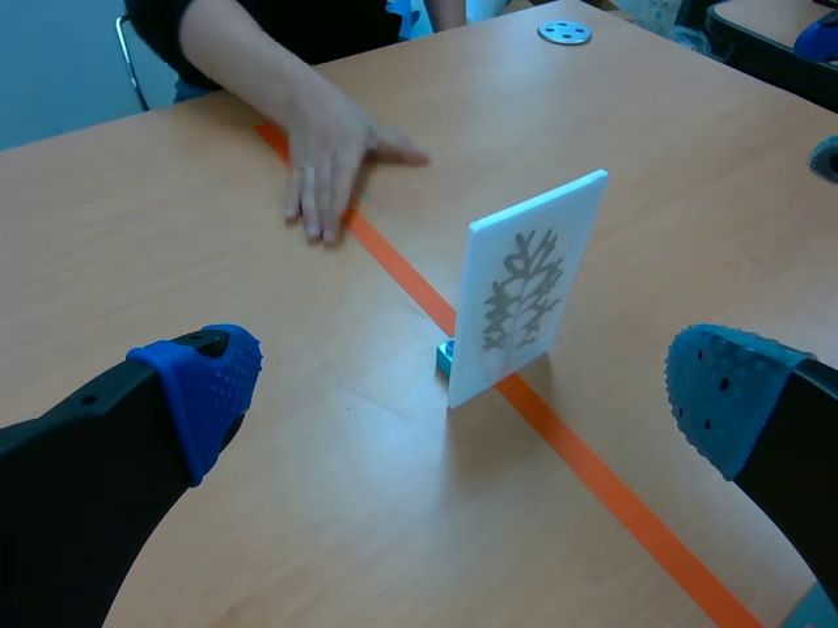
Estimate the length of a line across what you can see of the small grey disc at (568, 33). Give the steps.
True span ~ 7.7 cm
Edges: (538, 33), (591, 33)
Span in pixels = 591 - 538 = 53 px
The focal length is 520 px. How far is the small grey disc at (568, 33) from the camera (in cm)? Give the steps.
Distance = focal length * true span / span in pixels = 520 * 7.7 / 53 = 75.5 cm
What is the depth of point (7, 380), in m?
0.35
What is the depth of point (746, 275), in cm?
43.8
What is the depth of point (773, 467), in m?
0.08
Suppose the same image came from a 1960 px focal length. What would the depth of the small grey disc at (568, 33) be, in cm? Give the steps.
Distance = focal length * true span / span in pixels = 1960 * 7.7 / 53 = 284.8 cm
